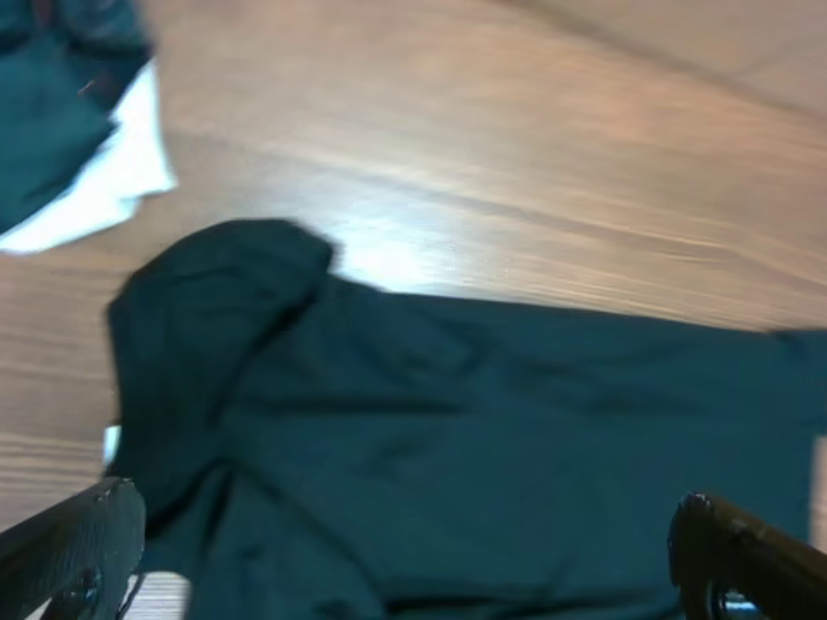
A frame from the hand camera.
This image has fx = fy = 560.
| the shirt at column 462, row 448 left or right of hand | Right. |
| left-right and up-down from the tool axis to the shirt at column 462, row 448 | 4.0 cm right / 21.8 cm down. |
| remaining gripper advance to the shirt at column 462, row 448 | 27.8 cm. |
